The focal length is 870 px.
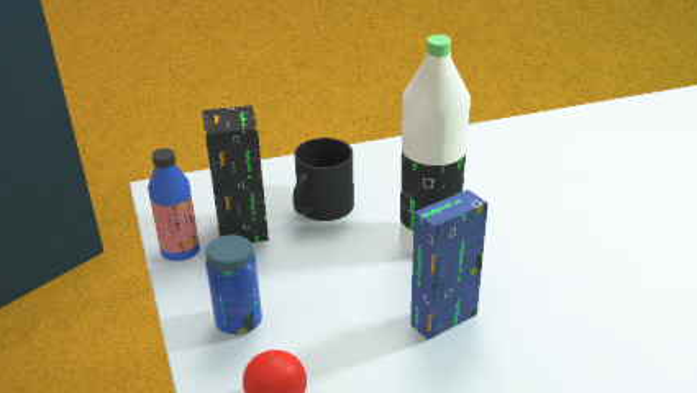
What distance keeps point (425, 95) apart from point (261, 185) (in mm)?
271

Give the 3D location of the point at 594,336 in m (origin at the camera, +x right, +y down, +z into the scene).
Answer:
(0.317, 0.180, 1.091)

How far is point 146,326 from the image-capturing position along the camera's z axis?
229.1 cm

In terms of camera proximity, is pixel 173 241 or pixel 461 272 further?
pixel 173 241

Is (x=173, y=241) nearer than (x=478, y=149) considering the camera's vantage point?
Yes

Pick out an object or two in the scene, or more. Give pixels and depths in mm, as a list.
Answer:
- box [236, 172]: 1200 mm
- bottle [432, 135]: 1122 mm

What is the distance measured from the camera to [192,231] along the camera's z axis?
122.8 centimetres

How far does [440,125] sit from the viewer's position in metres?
1.113

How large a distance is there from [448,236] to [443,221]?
2.6 centimetres

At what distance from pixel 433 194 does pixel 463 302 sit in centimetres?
16.1

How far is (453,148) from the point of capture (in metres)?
1.139

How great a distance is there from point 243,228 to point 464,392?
0.419 m

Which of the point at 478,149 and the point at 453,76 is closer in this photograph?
the point at 453,76

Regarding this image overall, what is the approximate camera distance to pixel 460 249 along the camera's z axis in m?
1.040

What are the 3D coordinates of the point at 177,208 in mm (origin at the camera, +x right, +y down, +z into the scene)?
(-231, 17, 1191)

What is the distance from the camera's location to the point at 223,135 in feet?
3.822

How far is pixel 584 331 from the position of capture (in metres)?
1.099

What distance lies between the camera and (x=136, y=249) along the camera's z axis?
256.9 centimetres
